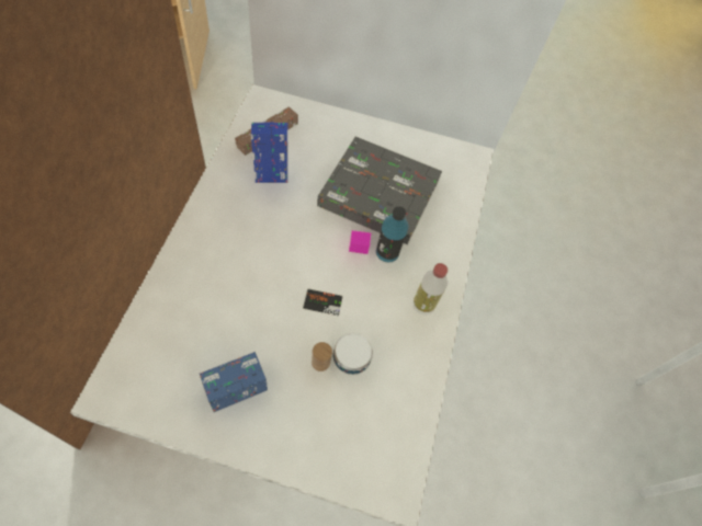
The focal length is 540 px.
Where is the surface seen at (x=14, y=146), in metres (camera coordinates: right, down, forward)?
(-0.649, -0.226, 1.026)

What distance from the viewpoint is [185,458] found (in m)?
1.70

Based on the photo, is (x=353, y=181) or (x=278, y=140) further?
(x=353, y=181)

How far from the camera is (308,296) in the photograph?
1.27m

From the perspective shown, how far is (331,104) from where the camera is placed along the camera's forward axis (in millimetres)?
1628

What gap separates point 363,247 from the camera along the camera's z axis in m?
1.31

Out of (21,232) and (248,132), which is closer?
(21,232)

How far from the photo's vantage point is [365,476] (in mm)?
1080

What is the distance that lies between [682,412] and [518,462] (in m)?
0.64

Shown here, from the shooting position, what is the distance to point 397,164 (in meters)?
1.44

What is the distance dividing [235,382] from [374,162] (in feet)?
2.25

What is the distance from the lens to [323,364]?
1139 mm

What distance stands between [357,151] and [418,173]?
0.17 meters

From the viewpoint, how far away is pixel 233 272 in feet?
4.20

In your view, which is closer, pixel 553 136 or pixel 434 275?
pixel 434 275

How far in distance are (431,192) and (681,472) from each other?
1.31 m

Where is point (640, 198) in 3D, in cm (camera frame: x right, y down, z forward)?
(125.7, -28.0, 241.2)
